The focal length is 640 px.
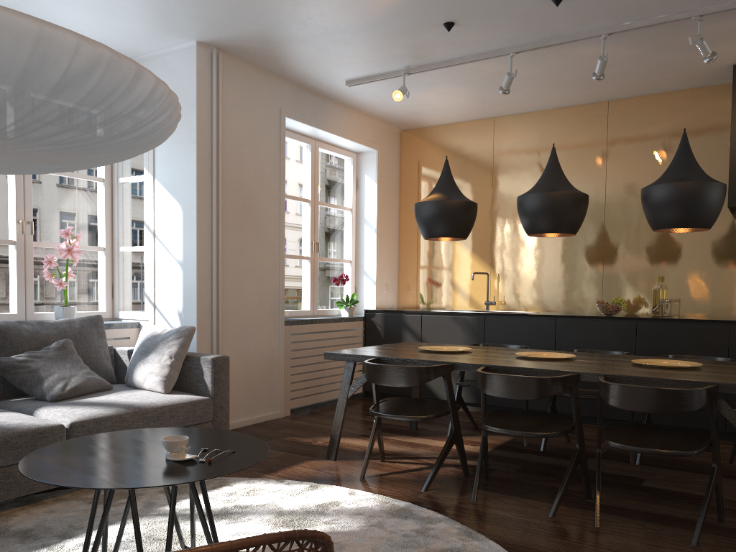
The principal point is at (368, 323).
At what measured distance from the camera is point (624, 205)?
5.62 meters

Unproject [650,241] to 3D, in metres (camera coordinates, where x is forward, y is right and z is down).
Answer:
(5.51, 2.45, -0.71)

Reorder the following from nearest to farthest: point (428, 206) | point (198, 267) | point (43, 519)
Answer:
point (43, 519) < point (428, 206) < point (198, 267)

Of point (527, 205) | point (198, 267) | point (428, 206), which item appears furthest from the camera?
point (198, 267)

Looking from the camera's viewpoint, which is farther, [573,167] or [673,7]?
[573,167]

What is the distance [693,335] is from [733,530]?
85.1 inches

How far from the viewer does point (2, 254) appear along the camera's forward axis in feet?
154

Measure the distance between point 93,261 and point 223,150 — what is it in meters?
49.5

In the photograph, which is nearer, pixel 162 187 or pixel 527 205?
pixel 527 205

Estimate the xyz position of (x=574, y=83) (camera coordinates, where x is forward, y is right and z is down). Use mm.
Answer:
(5220, 1697, -1972)

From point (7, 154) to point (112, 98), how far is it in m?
0.45

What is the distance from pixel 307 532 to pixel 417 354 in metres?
2.98

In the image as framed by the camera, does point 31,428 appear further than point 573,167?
No

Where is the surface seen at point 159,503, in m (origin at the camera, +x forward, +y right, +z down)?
(3.12, -1.03, 0.88)

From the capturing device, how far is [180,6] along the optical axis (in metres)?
3.89

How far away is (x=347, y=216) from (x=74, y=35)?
89.6 ft

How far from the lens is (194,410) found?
3.77 meters

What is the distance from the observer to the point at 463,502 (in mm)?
3223

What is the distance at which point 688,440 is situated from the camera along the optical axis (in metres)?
2.91

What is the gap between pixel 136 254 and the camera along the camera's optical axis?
48.7m

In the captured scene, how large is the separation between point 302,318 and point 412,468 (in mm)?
2351

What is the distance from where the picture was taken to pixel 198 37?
14.3 feet

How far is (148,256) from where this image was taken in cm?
477
